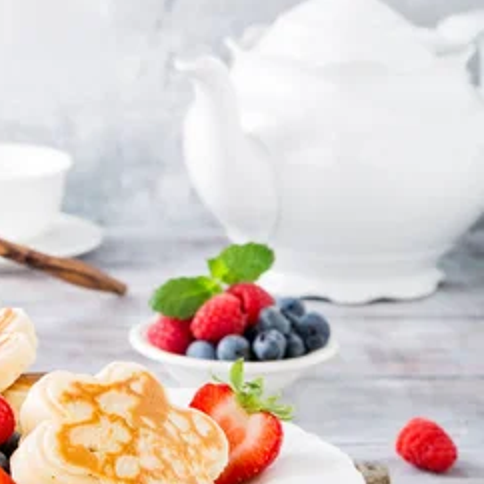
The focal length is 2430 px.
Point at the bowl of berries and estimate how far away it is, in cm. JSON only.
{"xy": [233, 325], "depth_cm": 116.0}
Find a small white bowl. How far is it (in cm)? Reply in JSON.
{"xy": [223, 369], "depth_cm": 114.6}
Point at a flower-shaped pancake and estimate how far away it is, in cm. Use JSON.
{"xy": [121, 461], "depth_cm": 90.8}
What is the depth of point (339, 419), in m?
1.166
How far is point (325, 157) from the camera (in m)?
1.331
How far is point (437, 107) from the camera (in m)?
1.340
